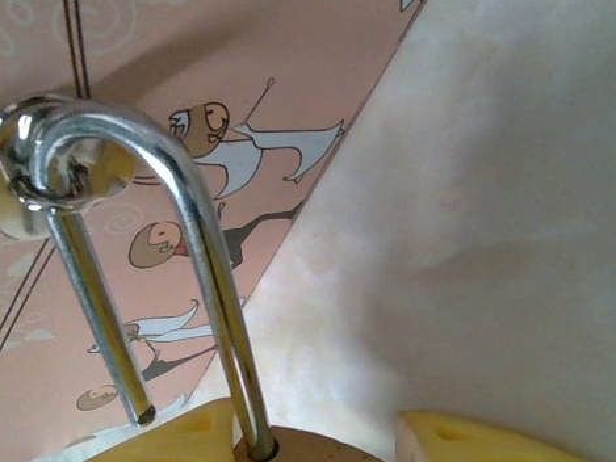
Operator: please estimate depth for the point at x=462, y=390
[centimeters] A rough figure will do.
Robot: About 9cm.
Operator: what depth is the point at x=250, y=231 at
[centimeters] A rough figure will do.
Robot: Estimated at 12cm.
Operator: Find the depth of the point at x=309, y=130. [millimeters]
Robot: It's roughly 103mm from the lens.
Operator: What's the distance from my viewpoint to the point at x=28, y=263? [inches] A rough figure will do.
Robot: Somewhere near 4in.
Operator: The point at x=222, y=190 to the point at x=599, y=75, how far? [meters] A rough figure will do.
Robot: They're about 0.07m apart.
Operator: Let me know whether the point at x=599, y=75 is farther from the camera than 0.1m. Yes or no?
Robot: no
